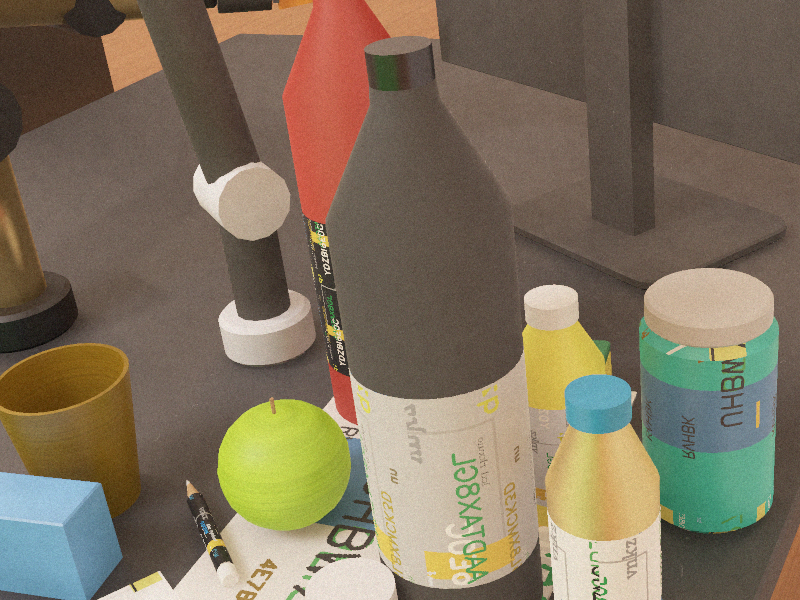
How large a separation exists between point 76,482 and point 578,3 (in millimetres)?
600

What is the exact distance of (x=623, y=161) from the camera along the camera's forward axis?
0.987 metres

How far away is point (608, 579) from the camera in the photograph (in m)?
0.539

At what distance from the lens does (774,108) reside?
2.824ft

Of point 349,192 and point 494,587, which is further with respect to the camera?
point 494,587

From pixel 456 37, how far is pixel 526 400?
0.688 m

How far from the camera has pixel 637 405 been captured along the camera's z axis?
79.4 cm

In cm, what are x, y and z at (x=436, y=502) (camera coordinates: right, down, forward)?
(1.8, 9.9, 56.5)

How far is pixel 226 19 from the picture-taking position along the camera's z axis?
514.6 cm

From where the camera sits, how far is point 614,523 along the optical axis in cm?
52.4

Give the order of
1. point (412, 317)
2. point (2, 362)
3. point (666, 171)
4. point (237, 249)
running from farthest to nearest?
point (666, 171)
point (2, 362)
point (237, 249)
point (412, 317)

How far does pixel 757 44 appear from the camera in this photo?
0.853 meters

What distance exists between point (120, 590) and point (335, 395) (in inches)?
8.30

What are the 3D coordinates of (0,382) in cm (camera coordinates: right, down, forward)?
(-25.6, 5.3, 73.7)

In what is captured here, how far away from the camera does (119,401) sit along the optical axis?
0.721 meters

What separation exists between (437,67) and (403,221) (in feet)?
3.684

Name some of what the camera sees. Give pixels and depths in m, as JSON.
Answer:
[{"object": "pen", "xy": [212, 538], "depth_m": 0.697}, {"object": "bottle", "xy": [603, 499], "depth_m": 0.521}]

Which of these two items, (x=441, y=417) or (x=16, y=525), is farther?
(x=16, y=525)
